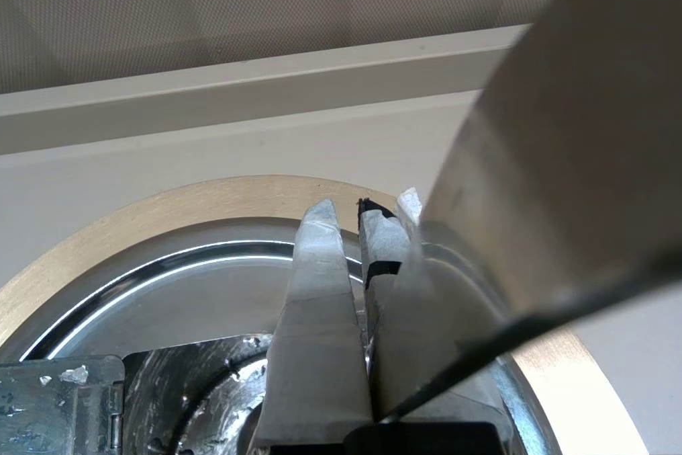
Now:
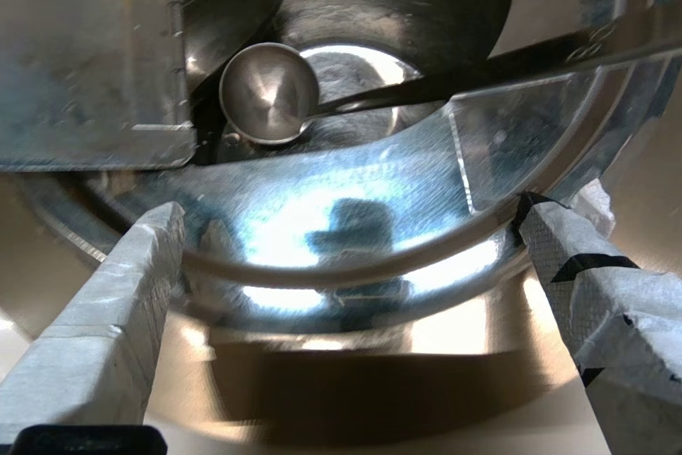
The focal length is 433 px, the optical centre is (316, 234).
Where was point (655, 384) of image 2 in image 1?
on the gripper
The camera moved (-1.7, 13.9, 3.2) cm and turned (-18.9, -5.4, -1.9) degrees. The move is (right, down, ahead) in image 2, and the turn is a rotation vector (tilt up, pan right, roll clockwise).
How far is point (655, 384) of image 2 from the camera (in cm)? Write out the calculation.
Match in image 1: it moves with the camera, so can't triangulate
Estimated depth: about 7.0 cm
